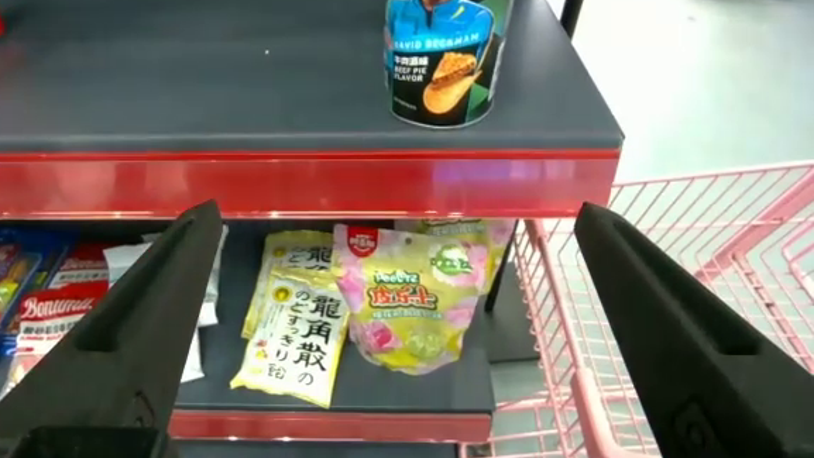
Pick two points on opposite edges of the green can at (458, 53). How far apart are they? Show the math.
True size ≈ 6.0 cm
Opposite edges: (384, 53), (500, 53)
Apparent size = 500 - 384 = 116 px
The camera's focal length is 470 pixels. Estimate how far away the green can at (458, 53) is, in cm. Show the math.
Distance from the camera = focal length · true size / apparent size = 470 · 6.0 / 116 = 24.3 cm
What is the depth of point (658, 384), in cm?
9.1
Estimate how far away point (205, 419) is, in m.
0.60
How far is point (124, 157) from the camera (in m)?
0.27
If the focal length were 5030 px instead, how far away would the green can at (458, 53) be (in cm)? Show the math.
Distance from the camera = focal length · true size / apparent size = 5030 · 6.0 / 116 = 260.2 cm
